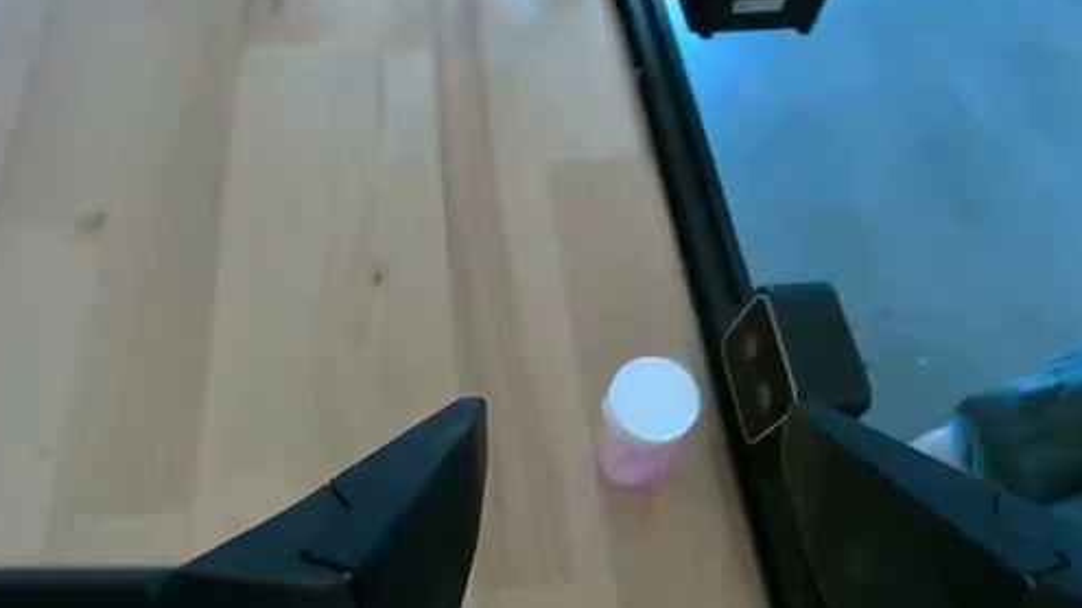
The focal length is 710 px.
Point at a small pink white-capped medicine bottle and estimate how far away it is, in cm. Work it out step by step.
Location: (654, 392)
Edge pixels: (604, 398), (679, 443)
Span in the image = √((679 - 604)² + (443 - 398)²) = 87 px
True span ≈ 2.5 cm
Distance from the camera = focal length · true span / span in the image = 710 · 2.5 / 87 = 20.4 cm
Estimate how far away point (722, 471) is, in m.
0.266
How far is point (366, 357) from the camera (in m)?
0.275
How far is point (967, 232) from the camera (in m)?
1.342
